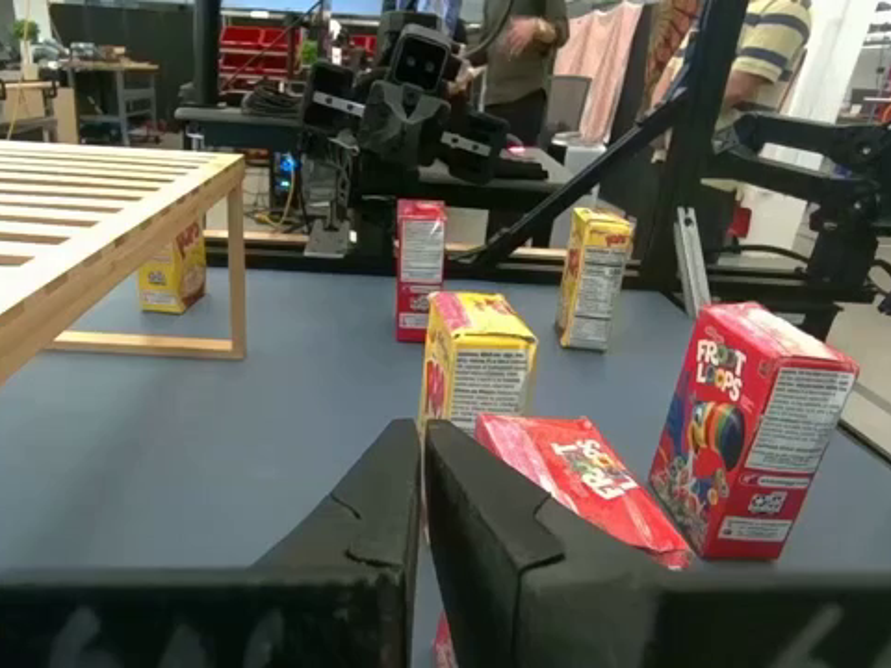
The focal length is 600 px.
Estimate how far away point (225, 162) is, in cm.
42.6
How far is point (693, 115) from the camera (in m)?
0.68
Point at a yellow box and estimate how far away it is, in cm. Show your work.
Position in the image: (598, 240)
Endpoints: (582, 347), (605, 212)
Apparent span = sqrt((605 - 582)^2 + (347 - 212)^2) = 137 px
Real span ≈ 12.6 cm
Distance = focal length * real span / apparent span = 600 * 12.6 / 137 = 55.2 cm
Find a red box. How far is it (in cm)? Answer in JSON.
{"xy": [763, 386], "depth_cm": 28.8}
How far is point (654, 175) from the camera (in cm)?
74.7
